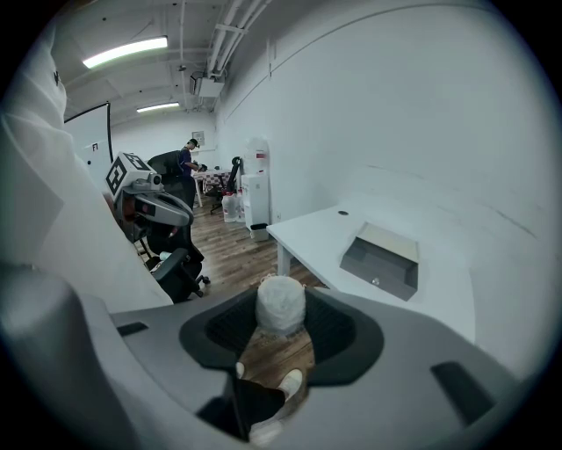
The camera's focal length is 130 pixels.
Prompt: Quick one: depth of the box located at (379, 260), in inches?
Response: Roughly 15.8in.

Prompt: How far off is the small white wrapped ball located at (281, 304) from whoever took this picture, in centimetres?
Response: Maybe 8.5cm.

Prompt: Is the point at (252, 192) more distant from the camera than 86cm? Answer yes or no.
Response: Yes.

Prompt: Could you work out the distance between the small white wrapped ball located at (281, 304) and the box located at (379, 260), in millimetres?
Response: Estimated: 475mm.

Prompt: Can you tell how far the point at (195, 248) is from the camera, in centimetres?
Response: That's 77.7cm.

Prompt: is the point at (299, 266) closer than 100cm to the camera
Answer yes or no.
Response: No.

